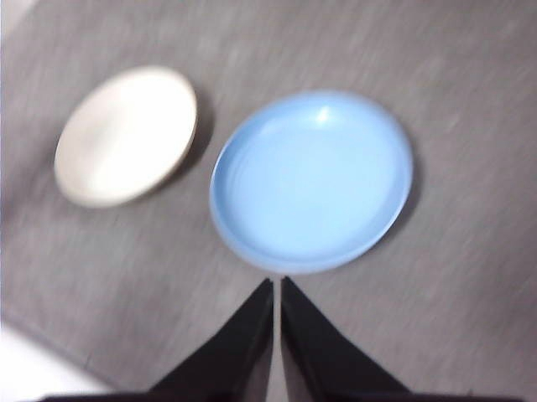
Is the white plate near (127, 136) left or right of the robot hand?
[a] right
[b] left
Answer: b
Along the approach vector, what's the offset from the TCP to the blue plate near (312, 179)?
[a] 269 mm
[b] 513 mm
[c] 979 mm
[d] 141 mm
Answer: a
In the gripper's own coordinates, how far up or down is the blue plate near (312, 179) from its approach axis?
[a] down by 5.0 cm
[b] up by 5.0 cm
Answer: a
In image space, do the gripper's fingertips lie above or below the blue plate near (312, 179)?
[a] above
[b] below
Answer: b
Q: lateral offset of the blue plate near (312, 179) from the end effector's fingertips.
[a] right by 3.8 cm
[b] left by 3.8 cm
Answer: a
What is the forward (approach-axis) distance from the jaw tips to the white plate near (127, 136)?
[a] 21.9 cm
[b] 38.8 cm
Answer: b
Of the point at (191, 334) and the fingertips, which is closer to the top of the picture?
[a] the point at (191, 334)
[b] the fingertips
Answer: b
